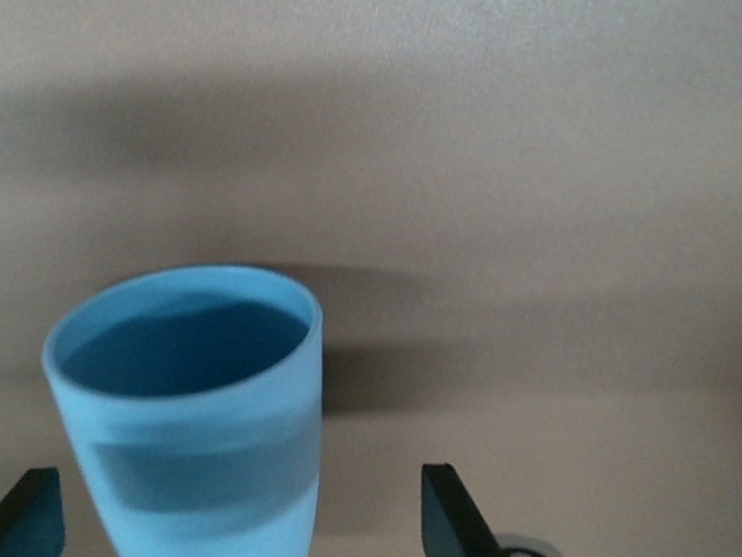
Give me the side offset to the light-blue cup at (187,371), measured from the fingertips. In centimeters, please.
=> Left 2.2 cm.
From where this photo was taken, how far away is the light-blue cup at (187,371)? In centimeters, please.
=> 21.3 cm.
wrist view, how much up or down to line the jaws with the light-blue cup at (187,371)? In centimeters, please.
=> Up 1.4 cm.
